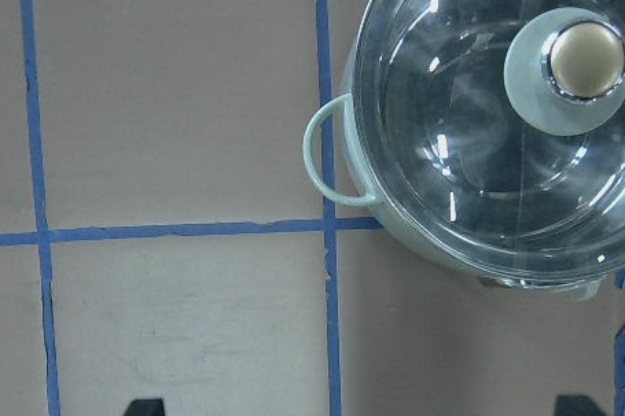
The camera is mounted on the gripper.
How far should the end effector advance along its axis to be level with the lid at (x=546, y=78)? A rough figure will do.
Close to 0.20 meters.
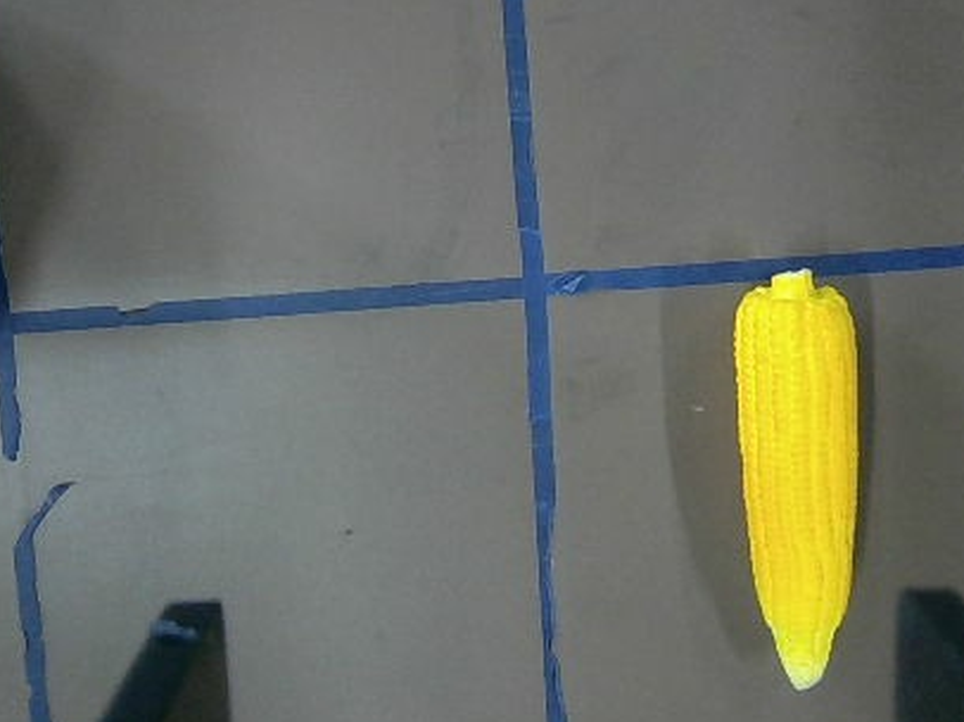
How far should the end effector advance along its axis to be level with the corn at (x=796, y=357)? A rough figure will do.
Close to 0.30 meters.
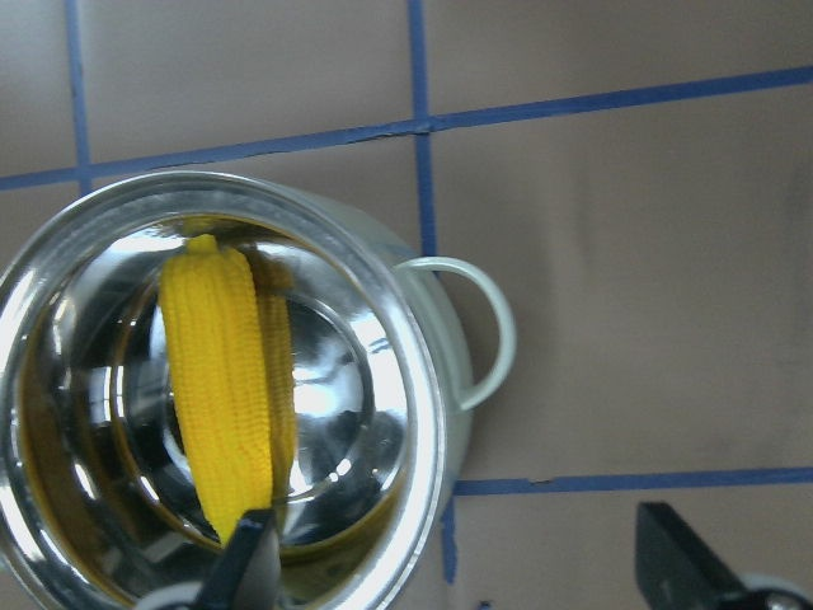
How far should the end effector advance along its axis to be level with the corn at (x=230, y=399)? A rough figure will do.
Close to 0.15 meters.
